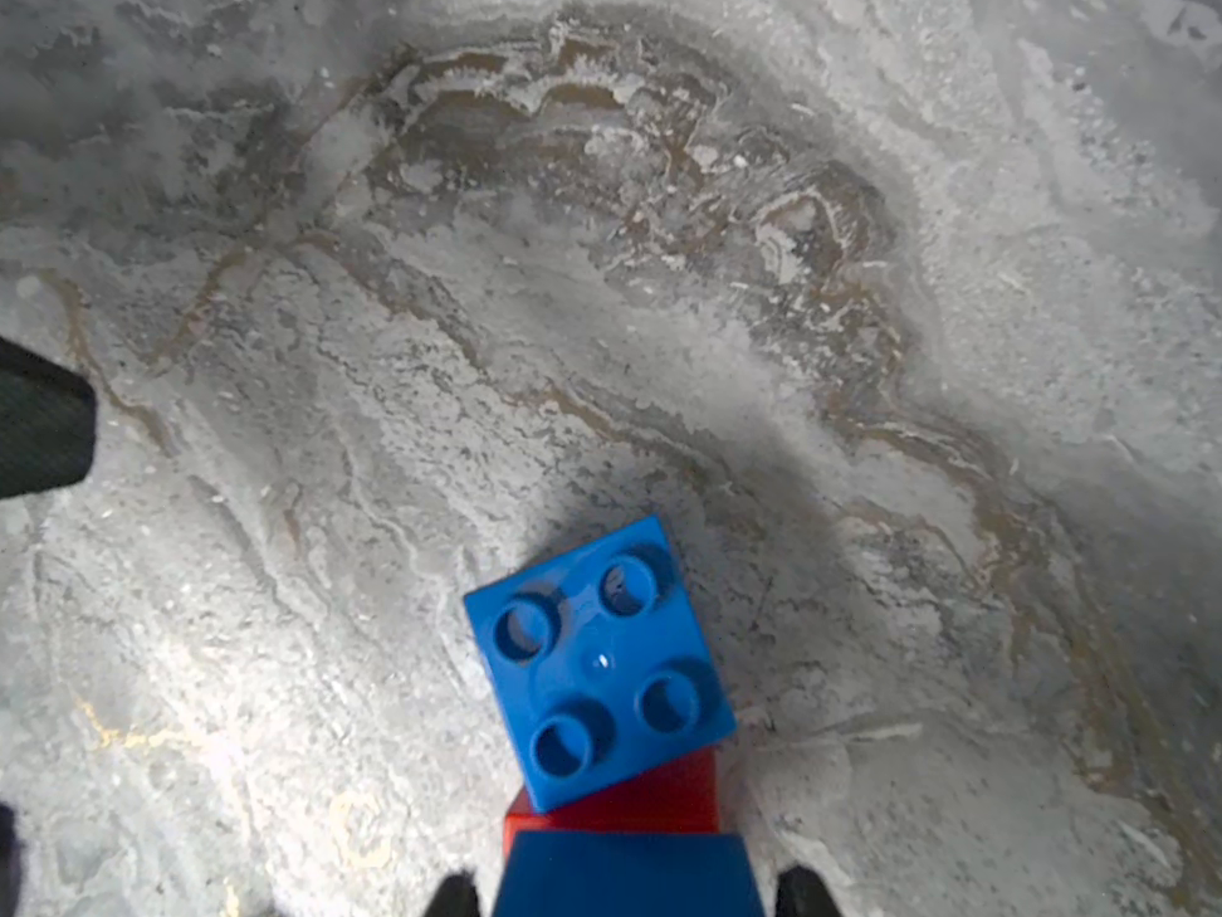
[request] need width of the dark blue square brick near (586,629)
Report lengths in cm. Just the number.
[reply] 3.1
